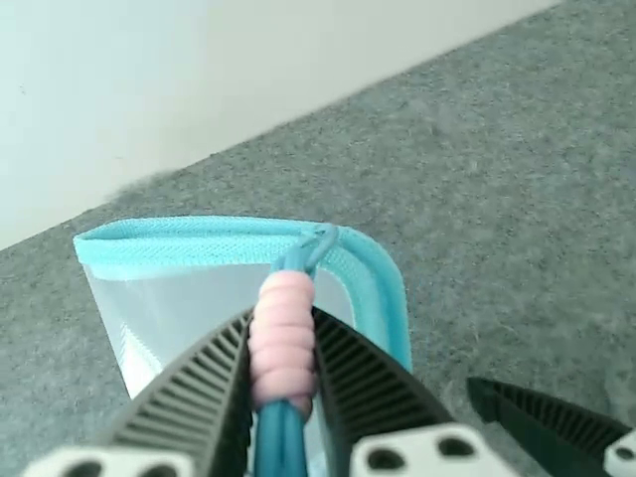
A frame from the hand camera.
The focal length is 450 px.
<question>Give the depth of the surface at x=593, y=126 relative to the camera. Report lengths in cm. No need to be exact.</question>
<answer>36</answer>
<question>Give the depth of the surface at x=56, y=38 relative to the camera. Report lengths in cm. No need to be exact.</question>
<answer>30</answer>
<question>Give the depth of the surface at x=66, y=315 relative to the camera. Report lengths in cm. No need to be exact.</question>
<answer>36</answer>
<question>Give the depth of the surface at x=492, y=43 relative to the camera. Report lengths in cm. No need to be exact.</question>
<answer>42</answer>
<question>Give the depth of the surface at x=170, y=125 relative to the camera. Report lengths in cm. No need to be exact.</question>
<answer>39</answer>
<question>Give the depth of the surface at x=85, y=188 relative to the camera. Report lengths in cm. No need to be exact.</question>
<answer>40</answer>
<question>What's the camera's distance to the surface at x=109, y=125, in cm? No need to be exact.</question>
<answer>37</answer>
